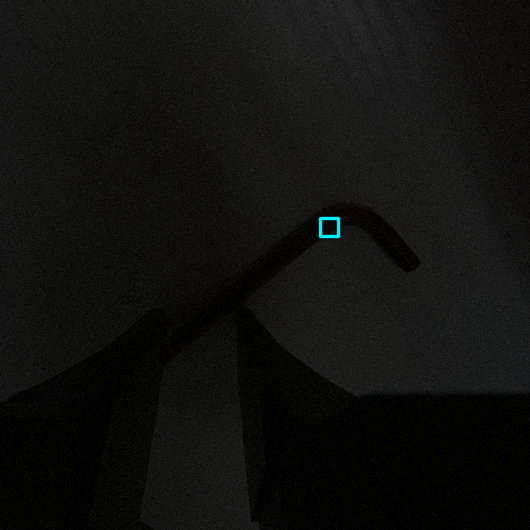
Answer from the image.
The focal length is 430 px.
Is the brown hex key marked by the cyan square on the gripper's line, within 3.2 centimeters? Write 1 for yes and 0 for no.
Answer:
0
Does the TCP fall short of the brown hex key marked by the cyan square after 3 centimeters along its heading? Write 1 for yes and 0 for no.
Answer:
0
